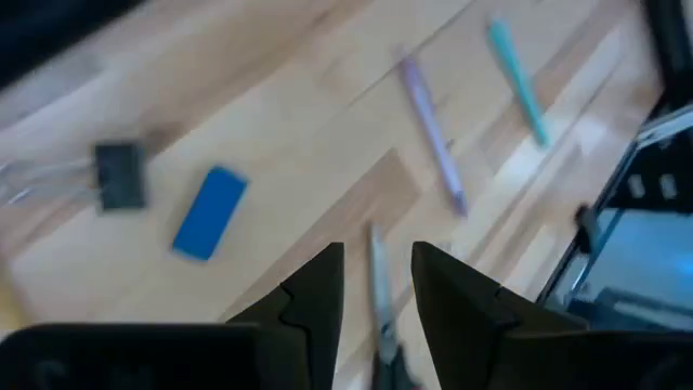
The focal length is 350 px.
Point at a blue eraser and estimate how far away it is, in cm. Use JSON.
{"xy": [211, 211], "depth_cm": 19.1}
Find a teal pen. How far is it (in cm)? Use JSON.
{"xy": [517, 67], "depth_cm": 32.8}
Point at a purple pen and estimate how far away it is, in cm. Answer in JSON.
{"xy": [432, 134], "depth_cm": 27.8}
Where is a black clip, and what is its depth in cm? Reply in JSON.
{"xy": [120, 176], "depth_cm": 16.8}
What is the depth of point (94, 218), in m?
0.168
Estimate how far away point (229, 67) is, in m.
0.197
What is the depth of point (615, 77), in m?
0.436
